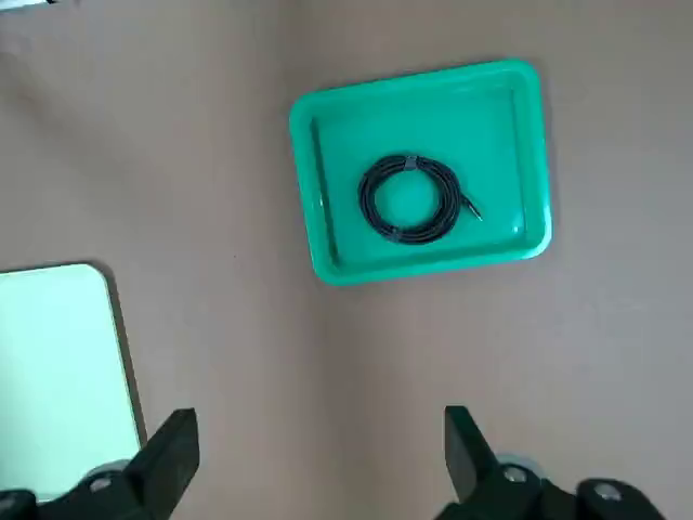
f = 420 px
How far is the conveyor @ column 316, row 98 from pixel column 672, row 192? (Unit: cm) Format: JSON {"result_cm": null}
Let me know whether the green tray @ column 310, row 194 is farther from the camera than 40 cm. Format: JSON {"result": true}
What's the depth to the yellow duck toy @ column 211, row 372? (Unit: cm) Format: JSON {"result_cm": null}
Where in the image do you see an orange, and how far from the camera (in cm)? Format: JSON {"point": null, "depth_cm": null}
